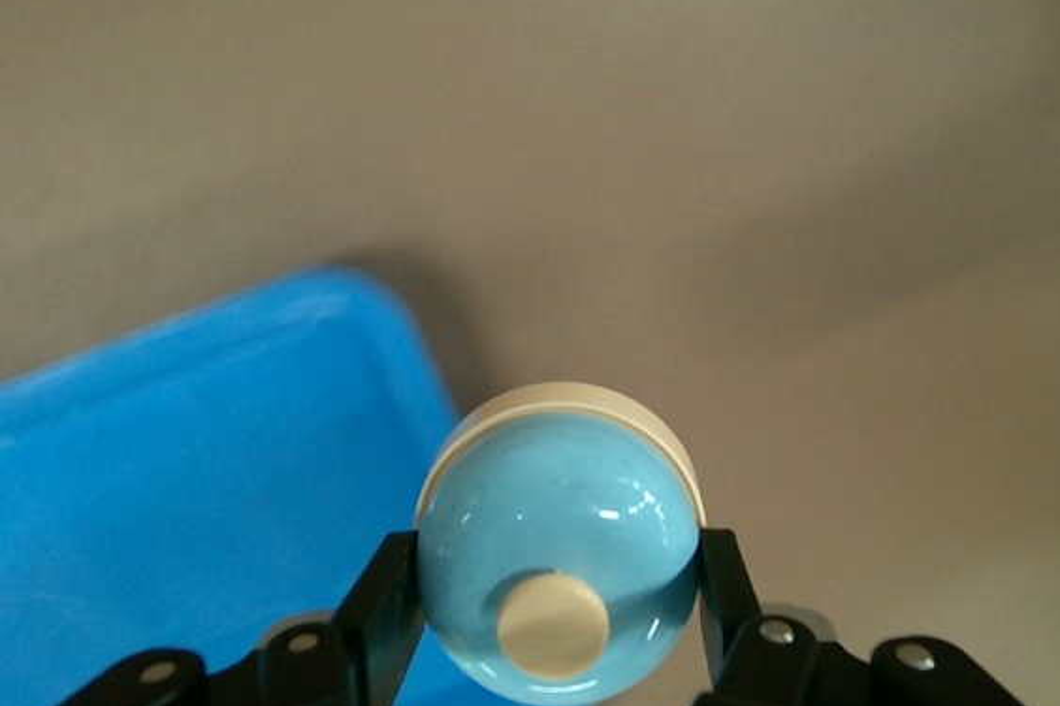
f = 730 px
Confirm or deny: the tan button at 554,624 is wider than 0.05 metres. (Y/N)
N
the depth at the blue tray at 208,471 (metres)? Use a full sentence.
The camera is separated from the blue tray at 208,471 by 0.309 metres.
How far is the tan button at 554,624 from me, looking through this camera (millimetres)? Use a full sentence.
The tan button at 554,624 lies at roughly 129 millimetres from the camera.
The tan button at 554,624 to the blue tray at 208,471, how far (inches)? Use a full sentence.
The direct distance between the tan button at 554,624 and the blue tray at 208,471 works out to 9.5 inches.
